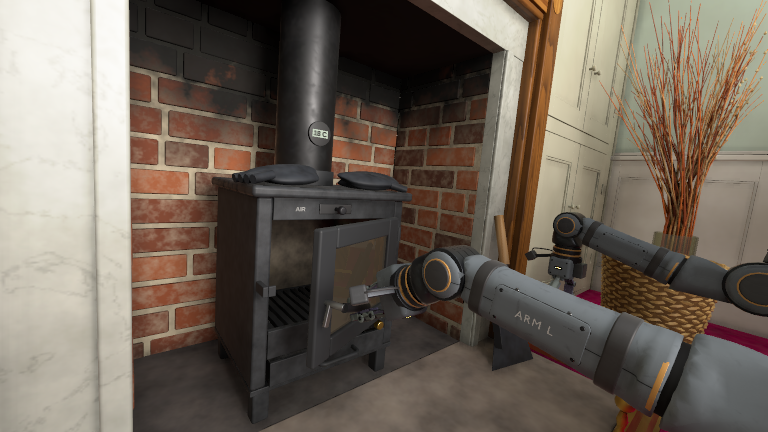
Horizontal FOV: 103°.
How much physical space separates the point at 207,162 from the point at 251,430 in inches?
26.09

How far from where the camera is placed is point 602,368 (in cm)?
25.8

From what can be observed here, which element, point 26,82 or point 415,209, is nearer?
point 26,82

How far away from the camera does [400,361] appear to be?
35.31 inches

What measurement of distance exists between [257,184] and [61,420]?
404 mm

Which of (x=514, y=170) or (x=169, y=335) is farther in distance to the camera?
(x=514, y=170)

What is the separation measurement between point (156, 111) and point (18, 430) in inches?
26.17

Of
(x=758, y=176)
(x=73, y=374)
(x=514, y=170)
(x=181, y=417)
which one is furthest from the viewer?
(x=758, y=176)

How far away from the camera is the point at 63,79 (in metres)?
0.36

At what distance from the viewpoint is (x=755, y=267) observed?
1.762 feet

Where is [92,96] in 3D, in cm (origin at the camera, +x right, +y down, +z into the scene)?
(-34.8, -14.3, 36.7)

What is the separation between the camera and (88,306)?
397mm

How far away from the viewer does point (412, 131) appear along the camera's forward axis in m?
1.21

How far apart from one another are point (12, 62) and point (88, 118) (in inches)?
2.96

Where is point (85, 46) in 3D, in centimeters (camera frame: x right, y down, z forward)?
(-35.3, -20.0, 36.3)

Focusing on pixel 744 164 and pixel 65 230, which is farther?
pixel 744 164

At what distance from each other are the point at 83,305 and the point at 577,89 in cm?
170.5

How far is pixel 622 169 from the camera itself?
1729 mm

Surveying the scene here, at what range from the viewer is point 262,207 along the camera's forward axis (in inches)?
22.47

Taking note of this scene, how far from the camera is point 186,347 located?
87.7cm

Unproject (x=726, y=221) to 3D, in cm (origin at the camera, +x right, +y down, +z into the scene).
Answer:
(160.1, 2.6, 143.7)

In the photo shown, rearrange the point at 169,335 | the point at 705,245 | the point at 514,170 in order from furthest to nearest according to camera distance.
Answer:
the point at 705,245 → the point at 514,170 → the point at 169,335

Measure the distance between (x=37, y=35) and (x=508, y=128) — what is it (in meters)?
1.01
